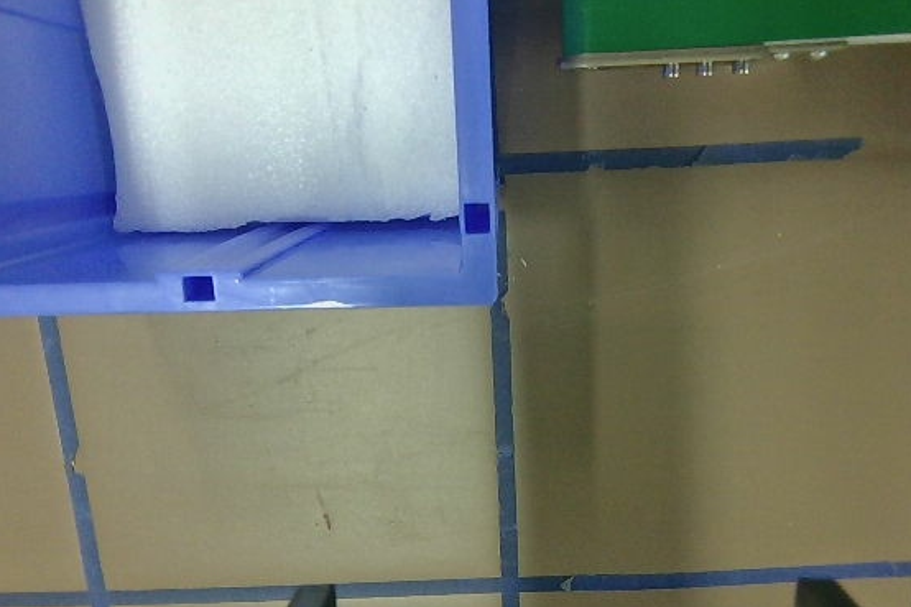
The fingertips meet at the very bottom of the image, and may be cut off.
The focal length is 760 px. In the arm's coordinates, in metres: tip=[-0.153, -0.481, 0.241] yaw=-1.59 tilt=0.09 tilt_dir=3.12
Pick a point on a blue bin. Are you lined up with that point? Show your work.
Blue bin: pixel (48, 255)
Spot straight below the gripper: (527, 341)
Offset right in the image ≈ -0.196 m
Offset up in the image ≈ 0.060 m
Image right, in the arm's axes = (cos(yaw), sin(yaw)) = (cos(-1.59), sin(-1.59)) = (-0.019, -1.000)
Image up, in the arm's axes = (-sin(yaw), cos(yaw)) = (1.000, -0.019)
Move = offset right × image right + offset up × image up = -0.196 × (-0.019, -1.000) + 0.060 × (1.000, -0.019) = (0.064, 0.195) m
New position = tip + move = (-0.153, -0.481) + (0.064, 0.195) = (-0.089, -0.286) m
Distance to move = √(0.064² + 0.195²) = 0.205 m
Lined up (within 0.02 m)? 0.205 ≥ 0.02, so no
